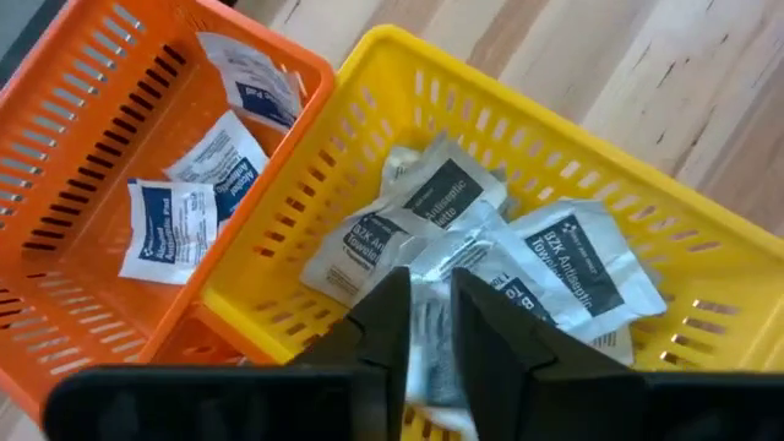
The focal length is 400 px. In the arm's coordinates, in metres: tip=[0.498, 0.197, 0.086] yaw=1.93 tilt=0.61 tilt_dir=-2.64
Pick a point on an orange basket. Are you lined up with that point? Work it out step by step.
Orange basket: pixel (85, 146)
Going straight down, the gripper lands at: (433, 299)
Gap right in the picture: about -0.158 m
Gap up in the picture: about 0.072 m
Picture right, in the arm's axes = (cos(yaw), sin(yaw)) = (cos(1.93), sin(1.93)) = (-0.352, 0.936)
Picture up, in the arm's axes = (-sin(yaw), cos(yaw)) = (-0.936, -0.352)
Move = gap right * picture right + gap up * picture up = -0.158 * (-0.352, 0.936) + 0.072 * (-0.936, -0.352) = (-0.012, -0.173) m
Target = tip + move = (0.498, 0.197) + (-0.012, -0.173) = (0.486, 0.024) m
Length of the move = sqrt((-0.012)^2 + (-0.173)^2) = 0.173 m
Lined up (within 0.02 m)? 0.173 >= 0.02, so no
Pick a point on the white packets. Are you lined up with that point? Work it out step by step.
White packets: pixel (576, 265)
Going straight down, the gripper lands at: (433, 299)
Gap right in the picture: about 0.049 m
Gap up in the picture: about 0.011 m
Picture right, in the arm's axes = (cos(yaw), sin(yaw)) = (cos(1.93), sin(1.93)) = (-0.352, 0.936)
Picture up, in the arm's axes = (-sin(yaw), cos(yaw)) = (-0.936, -0.352)
Move = gap right * picture right + gap up * picture up = 0.049 * (-0.352, 0.936) + 0.011 * (-0.936, -0.352) = (-0.028, 0.042) m
Target = tip + move = (0.498, 0.197) + (-0.028, 0.042) = (0.470, 0.239) m
Length of the move = sqrt((-0.028)^2 + 0.042^2) = 0.050 m
Lined up (within 0.02 m)? 0.050 >= 0.02, so no
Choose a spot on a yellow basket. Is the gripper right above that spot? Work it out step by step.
Yellow basket: pixel (686, 233)
Going straight down, the gripper lands at: (433, 299)
Gap right in the picture: about 0.082 m
Gap up in the picture: about 0.019 m
Picture right, in the arm's axes = (cos(yaw), sin(yaw)) = (cos(1.93), sin(1.93)) = (-0.352, 0.936)
Picture up, in the arm's axes = (-sin(yaw), cos(yaw)) = (-0.936, -0.352)
Move = gap right * picture right + gap up * picture up = 0.082 * (-0.352, 0.936) + 0.019 * (-0.936, -0.352) = (-0.047, 0.070) m
Target = tip + move = (0.498, 0.197) + (-0.047, 0.070) = (0.451, 0.267) m
Length of the move = sqrt((-0.047)^2 + 0.070^2) = 0.084 m
Lined up (within 0.02 m)? 0.084 >= 0.02, so no
